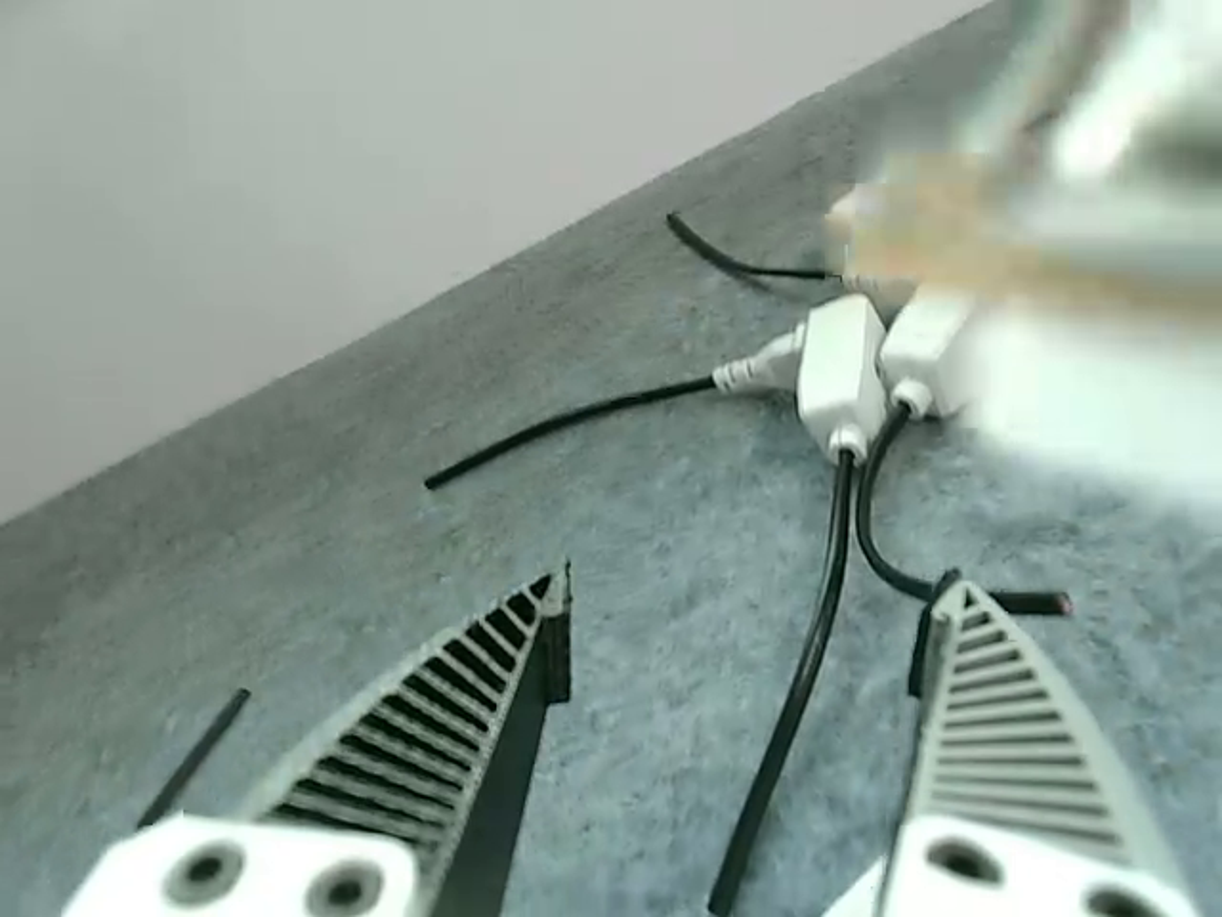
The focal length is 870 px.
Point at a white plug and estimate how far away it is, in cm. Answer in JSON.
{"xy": [842, 402], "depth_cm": 24.9}
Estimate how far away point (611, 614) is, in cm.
25.5
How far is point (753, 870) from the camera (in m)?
0.19
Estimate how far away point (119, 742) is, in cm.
30.2
